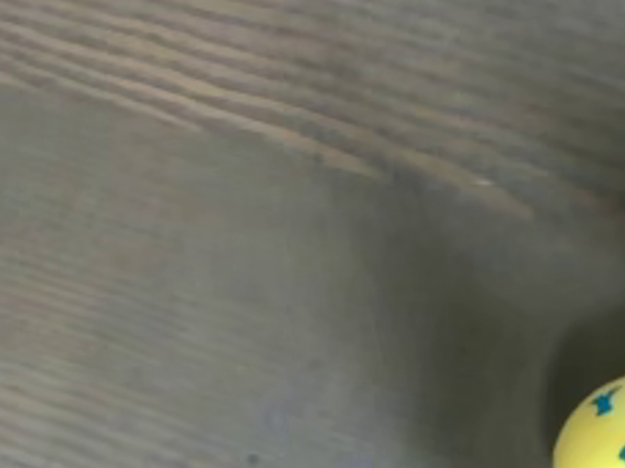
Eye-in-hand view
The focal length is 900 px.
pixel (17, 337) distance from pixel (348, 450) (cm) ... 13
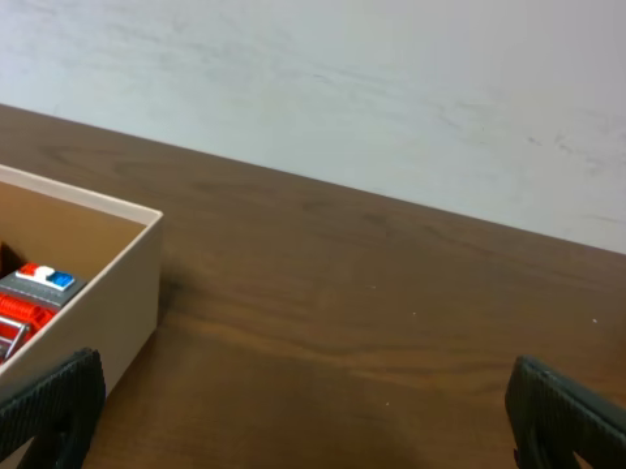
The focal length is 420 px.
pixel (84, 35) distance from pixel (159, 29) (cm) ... 10
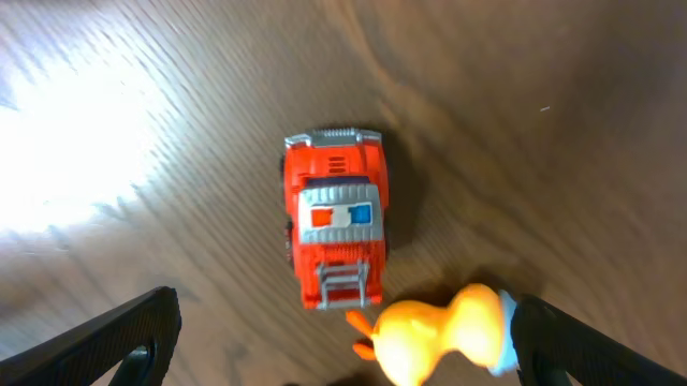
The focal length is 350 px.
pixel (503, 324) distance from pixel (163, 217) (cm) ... 23
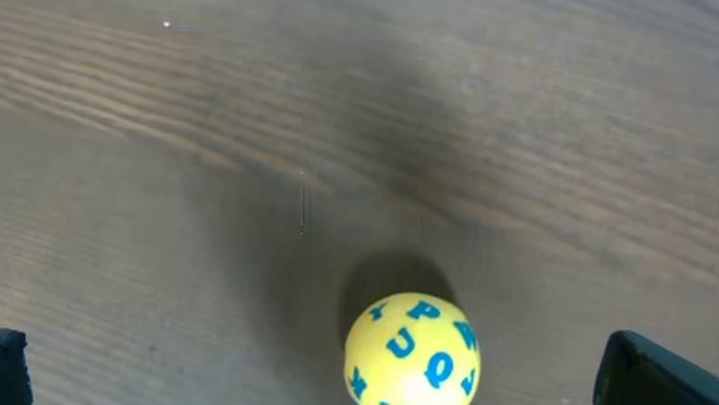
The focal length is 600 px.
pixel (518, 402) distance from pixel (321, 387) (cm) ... 11
